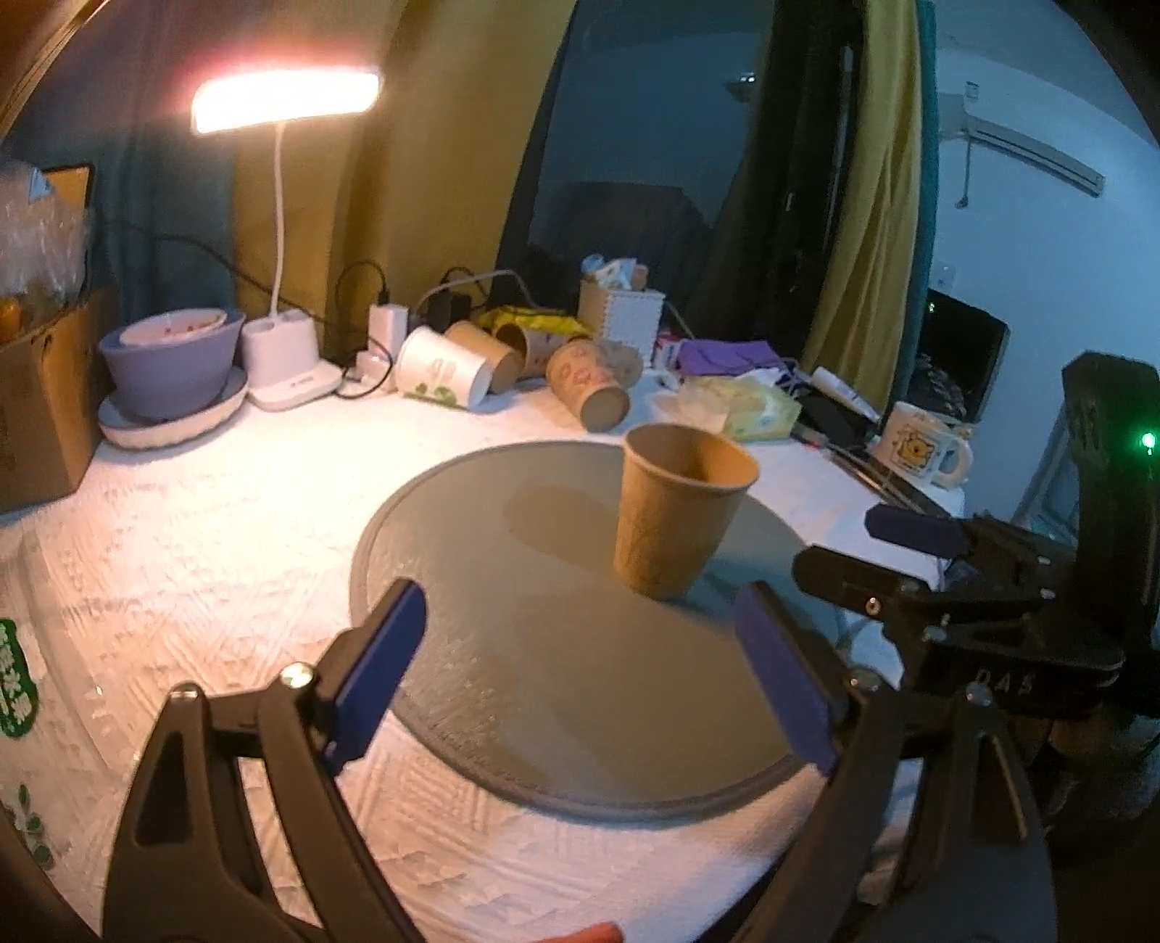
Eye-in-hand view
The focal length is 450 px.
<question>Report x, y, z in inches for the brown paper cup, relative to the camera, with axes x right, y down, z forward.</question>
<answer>1.9, 0.8, 8.1</answer>
